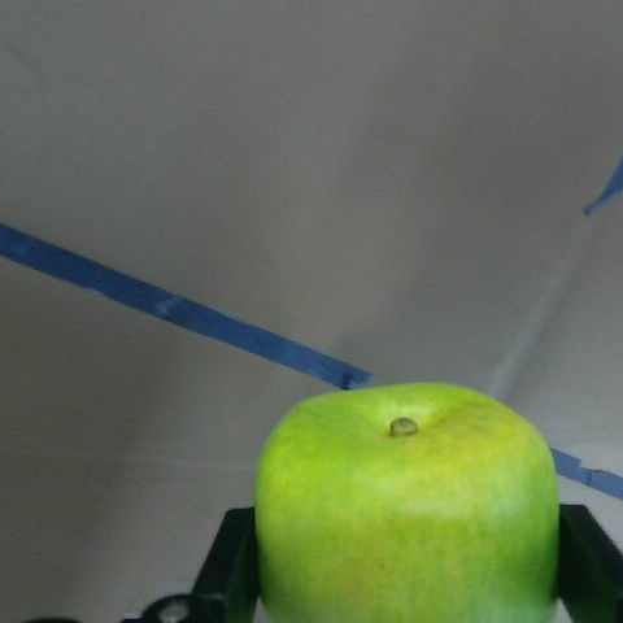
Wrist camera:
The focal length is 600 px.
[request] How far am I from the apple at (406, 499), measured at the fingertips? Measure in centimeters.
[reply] 3.2 cm
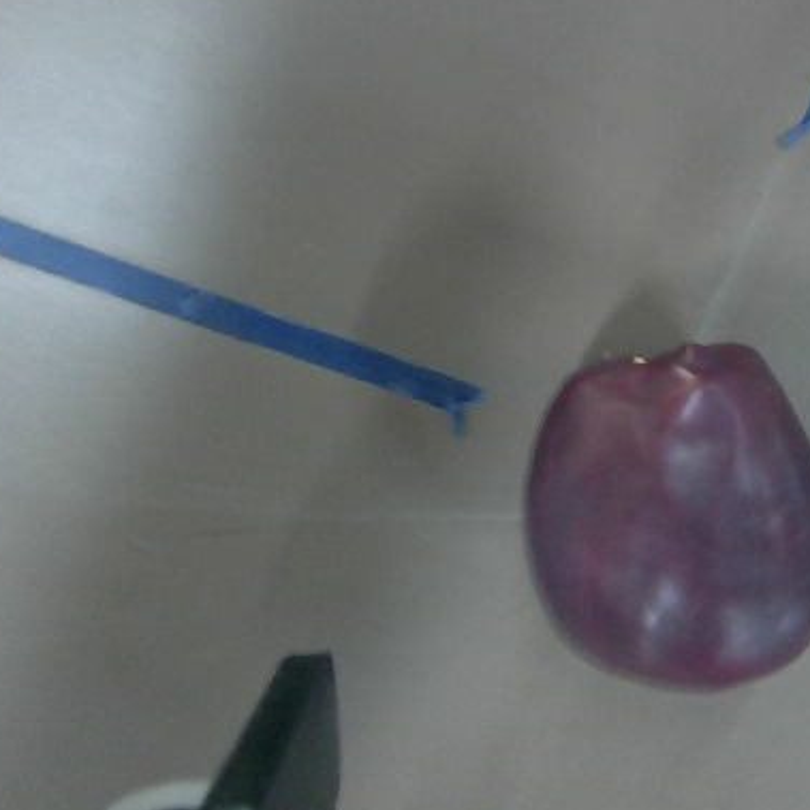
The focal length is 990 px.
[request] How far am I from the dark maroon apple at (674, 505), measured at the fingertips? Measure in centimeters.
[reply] 9.4 cm
